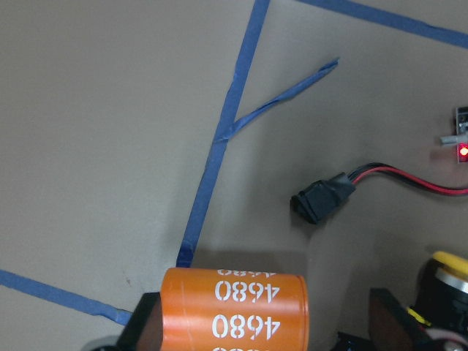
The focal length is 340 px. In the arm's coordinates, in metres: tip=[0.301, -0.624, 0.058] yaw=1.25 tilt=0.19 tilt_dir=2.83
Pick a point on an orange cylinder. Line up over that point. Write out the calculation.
Orange cylinder: at (234, 311)
Going straight down, the gripper lands at: (260, 291)
Offset right in the picture ~ -0.013 m
Offset up in the picture ~ -0.009 m
Picture right, in the arm's axes = (cos(yaw), sin(yaw)) = (cos(1.25), sin(1.25)) = (0.315, 0.949)
Picture up, in the arm's axes = (-sin(yaw), cos(yaw)) = (-0.949, 0.315)
Move = offset right * picture right + offset up * picture up = -0.013 * (0.315, 0.949) + (-0.009) * (-0.949, 0.315) = (0.004, -0.015) m
New position = tip + move = (0.301, -0.624) + (0.004, -0.015) = (0.305, -0.639) m
Length of the move = sqrt(0.004**2 + (-0.015)**2) = 0.016 m
Already lined up (within 0.02 m)? 0.016 < 0.02, so yes
